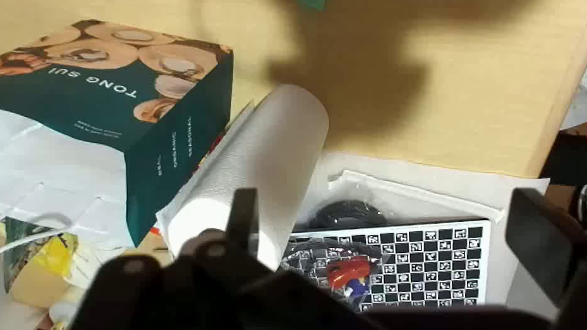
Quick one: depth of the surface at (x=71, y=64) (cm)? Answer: 47.5
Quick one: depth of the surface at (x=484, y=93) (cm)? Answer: 55.8
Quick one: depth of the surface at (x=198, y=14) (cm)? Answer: 59.0
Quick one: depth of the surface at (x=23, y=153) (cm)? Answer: 41.6
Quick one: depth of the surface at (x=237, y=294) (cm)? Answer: 9.7
